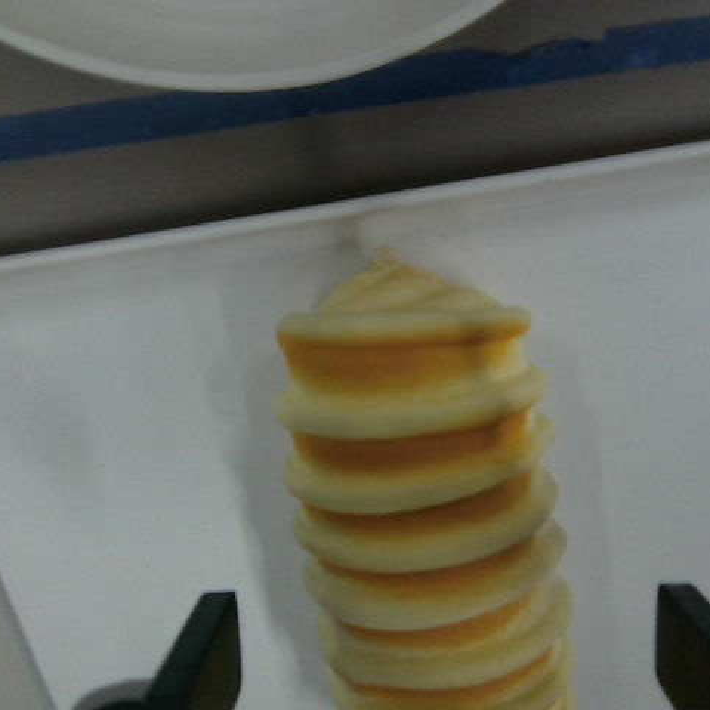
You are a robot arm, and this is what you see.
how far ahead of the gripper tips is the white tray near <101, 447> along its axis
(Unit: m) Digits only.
0.029
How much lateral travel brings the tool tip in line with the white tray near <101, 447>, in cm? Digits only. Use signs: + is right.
-9.0
